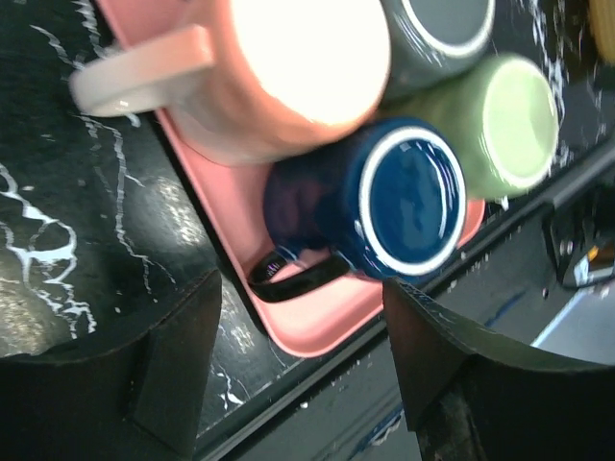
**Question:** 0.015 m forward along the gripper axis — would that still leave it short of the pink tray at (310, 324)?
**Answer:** Yes.

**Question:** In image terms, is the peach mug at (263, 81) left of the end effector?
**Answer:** Yes.

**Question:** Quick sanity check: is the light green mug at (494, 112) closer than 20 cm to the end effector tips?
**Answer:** Yes.

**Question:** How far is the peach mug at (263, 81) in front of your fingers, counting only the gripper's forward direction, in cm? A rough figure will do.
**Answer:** 4 cm.

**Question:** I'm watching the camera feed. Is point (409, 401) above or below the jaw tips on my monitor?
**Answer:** Below.

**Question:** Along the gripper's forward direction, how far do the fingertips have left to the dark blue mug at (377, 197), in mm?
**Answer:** 40 mm.

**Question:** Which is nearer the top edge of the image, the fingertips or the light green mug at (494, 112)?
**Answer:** The light green mug at (494, 112).

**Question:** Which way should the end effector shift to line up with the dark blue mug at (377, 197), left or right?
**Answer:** Right.

